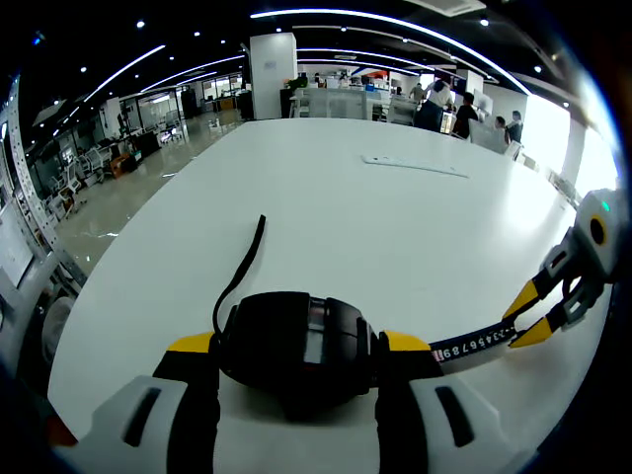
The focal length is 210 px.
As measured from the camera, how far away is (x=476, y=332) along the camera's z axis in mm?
138

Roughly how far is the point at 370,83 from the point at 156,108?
573.6cm

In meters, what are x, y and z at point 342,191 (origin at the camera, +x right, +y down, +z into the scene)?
(0.053, -0.080, 0.333)

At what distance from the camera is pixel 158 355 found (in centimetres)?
13.3

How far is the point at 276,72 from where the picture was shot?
12.793 feet

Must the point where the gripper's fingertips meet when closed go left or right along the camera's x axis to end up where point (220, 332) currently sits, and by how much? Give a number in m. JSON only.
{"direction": "left", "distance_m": 0.081}

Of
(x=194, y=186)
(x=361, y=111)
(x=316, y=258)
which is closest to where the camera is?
(x=316, y=258)

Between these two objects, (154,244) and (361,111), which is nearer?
(154,244)

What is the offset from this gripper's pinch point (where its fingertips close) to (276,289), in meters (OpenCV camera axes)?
(-0.035, -0.011, 0.080)

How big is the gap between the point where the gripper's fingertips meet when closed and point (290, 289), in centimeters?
8.3

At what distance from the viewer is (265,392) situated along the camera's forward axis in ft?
0.406

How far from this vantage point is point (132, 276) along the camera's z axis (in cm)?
19.7

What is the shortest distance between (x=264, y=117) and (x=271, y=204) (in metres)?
5.381

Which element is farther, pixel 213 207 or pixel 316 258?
pixel 213 207

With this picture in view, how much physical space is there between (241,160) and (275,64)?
533.9cm

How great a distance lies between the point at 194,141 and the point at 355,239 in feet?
14.944

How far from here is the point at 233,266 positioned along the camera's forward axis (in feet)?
0.712

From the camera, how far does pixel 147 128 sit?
341.8cm

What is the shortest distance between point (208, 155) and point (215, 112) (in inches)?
241.69

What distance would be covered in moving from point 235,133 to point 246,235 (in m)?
0.624

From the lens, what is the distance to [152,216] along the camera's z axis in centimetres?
29.4

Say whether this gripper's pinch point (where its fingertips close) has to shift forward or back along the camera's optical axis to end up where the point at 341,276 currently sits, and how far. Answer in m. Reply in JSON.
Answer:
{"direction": "forward", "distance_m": 0.090}

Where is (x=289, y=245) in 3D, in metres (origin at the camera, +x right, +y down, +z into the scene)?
(-0.023, 0.006, 0.239)

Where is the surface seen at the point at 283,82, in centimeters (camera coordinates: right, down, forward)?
(-63.0, -387.9, 406.6)

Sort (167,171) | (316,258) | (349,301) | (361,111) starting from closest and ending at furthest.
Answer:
1. (349,301)
2. (316,258)
3. (361,111)
4. (167,171)

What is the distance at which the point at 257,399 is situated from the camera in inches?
4.68

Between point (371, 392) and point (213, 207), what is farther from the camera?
point (213, 207)
